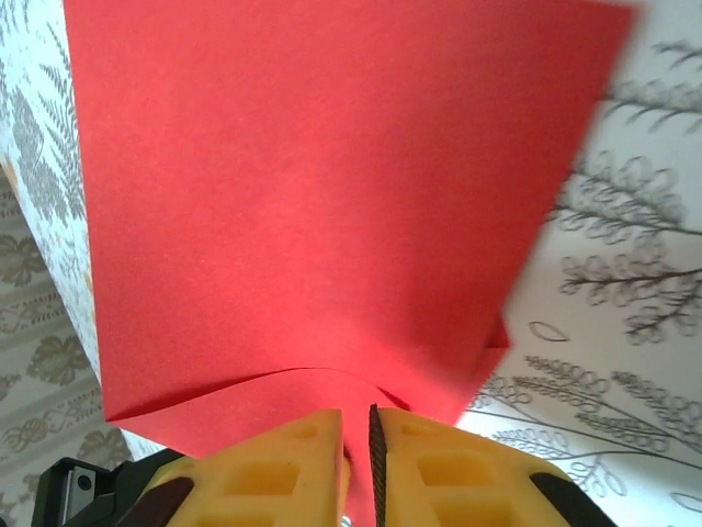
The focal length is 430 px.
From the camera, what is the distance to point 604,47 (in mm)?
61

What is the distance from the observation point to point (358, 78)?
0.085 metres

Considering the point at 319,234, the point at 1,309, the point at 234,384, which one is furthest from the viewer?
the point at 1,309

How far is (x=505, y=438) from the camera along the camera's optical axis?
99 millimetres

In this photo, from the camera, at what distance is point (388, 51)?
0.079 m

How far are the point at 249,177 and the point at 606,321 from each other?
0.278 feet

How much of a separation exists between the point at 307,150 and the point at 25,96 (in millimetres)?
312

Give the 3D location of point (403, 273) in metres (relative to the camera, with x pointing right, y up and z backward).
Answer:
(0.011, -0.002, -0.097)

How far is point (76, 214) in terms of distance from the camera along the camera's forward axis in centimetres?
31.1

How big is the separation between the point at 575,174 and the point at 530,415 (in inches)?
2.07

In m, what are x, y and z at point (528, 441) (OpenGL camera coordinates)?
(0.039, -0.040, -0.095)

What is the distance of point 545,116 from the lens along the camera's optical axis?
69mm

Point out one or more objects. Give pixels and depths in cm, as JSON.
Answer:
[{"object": "broad plain red panel", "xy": [330, 198], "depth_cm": 10.0}]

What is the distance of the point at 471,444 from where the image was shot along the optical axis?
7.1 cm

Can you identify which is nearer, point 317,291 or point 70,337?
point 317,291

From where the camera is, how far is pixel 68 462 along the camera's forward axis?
0.530 feet

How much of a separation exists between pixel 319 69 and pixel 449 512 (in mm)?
82

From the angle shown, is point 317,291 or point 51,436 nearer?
point 317,291
